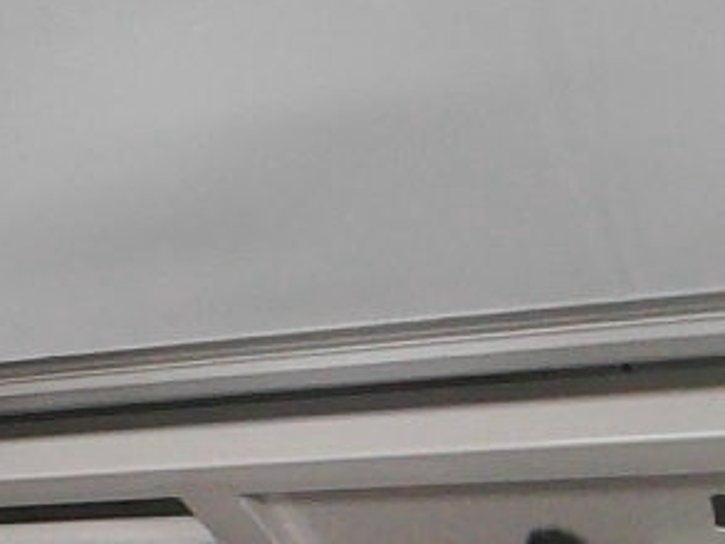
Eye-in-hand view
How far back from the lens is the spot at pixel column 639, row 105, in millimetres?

225 mm

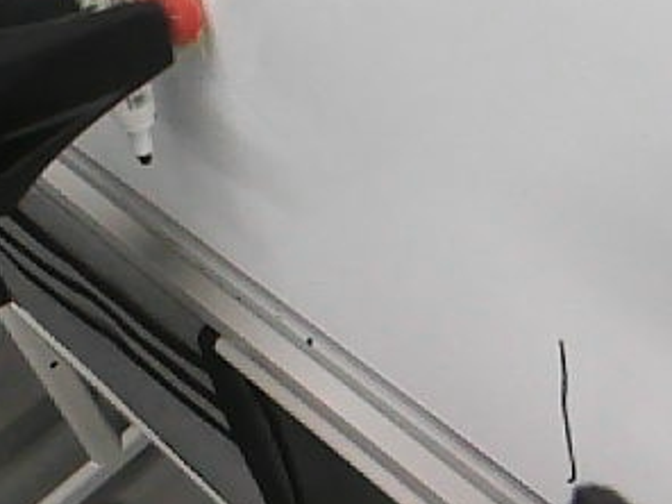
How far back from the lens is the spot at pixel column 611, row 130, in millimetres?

227 mm

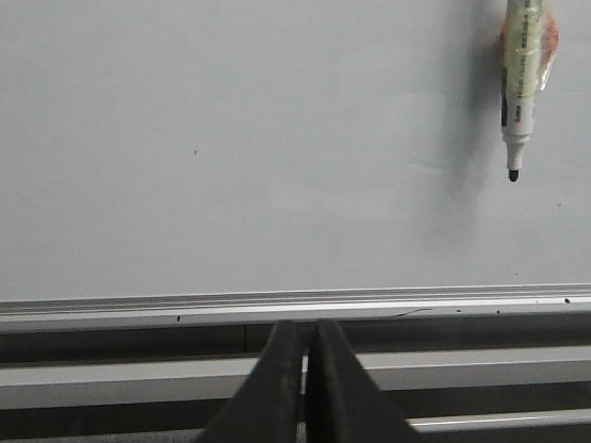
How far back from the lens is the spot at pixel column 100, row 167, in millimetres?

263 mm

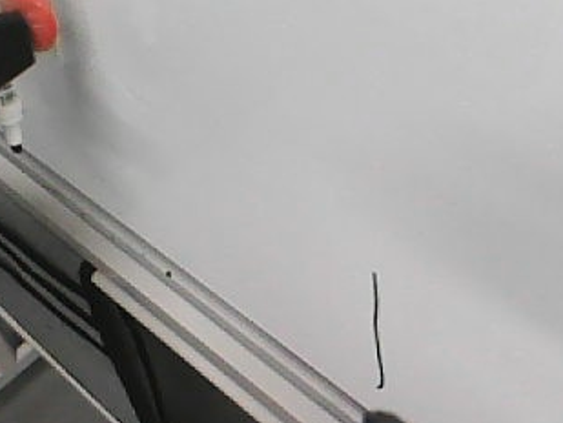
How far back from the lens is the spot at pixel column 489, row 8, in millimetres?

199 mm

